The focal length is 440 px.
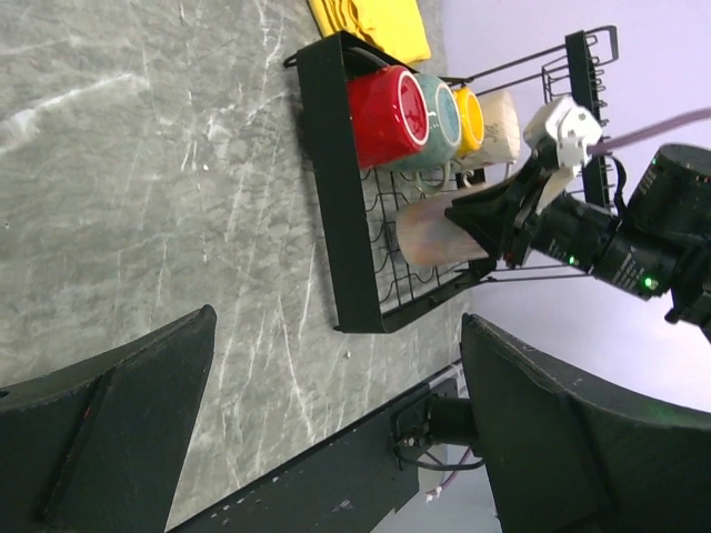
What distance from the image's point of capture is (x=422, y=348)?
2.064 feet

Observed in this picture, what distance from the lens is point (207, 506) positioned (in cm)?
31.4

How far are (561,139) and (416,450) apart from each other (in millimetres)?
413

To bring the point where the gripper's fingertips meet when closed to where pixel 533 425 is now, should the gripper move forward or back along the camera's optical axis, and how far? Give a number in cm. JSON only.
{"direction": "back", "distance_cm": 6.1}

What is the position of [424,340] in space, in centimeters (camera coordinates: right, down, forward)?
(10.4, 10.4, 63.9)

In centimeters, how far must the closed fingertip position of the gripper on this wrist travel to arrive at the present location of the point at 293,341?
26.7

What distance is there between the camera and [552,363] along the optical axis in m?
0.098

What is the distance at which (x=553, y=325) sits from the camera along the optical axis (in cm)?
79.1

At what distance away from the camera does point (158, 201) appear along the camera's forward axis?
0.305 m

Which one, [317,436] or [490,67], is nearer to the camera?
[317,436]

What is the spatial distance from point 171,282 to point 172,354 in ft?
0.689

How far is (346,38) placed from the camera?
0.390m

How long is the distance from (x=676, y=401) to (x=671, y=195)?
554 mm

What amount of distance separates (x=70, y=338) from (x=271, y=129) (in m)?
0.250

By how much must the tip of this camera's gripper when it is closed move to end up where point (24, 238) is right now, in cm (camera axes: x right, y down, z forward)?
(-17.5, -3.5, 8.7)

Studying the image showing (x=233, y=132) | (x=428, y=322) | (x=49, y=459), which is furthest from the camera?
(x=428, y=322)

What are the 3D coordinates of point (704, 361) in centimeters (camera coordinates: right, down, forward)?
(55.0, 14.5, 67.4)

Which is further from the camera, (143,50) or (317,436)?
(317,436)

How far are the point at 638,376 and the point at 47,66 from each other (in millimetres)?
863

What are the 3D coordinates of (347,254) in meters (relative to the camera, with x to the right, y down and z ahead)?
(-0.006, -0.014, 0.416)

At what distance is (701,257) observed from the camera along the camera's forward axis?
0.325 m

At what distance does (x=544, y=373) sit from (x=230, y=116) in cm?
34.7

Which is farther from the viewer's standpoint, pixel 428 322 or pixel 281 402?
pixel 428 322

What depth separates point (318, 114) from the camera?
40.4cm

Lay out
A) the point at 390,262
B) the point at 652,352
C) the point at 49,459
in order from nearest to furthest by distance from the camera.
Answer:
the point at 49,459 < the point at 390,262 < the point at 652,352

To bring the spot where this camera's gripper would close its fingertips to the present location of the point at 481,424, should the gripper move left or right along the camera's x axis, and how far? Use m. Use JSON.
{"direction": "right", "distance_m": 0.043}

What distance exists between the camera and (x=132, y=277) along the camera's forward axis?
0.935ft
